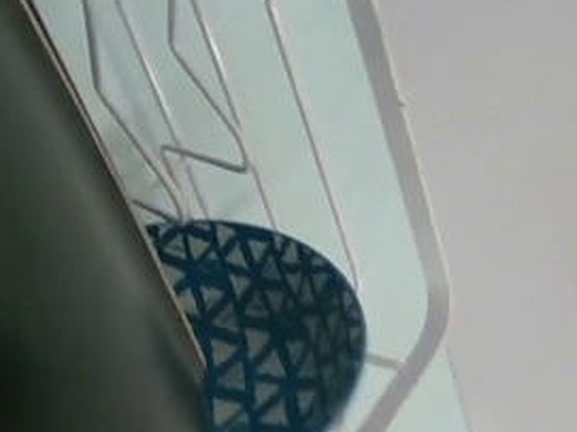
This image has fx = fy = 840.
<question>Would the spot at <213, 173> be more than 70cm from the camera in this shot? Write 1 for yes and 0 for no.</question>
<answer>0</answer>
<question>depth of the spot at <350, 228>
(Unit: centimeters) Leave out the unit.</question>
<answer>46.5</answer>
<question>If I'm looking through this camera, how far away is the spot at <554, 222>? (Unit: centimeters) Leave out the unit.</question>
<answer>45.3</answer>
